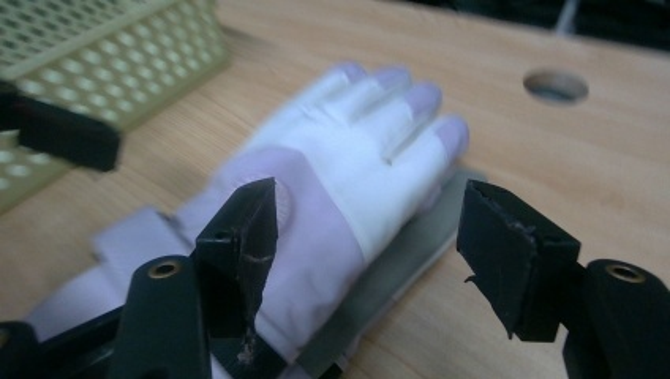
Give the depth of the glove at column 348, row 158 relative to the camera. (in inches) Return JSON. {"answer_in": 6.5}
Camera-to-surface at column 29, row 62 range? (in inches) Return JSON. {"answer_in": 9.2}
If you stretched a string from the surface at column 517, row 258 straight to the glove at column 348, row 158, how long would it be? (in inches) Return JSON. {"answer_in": 4.0}
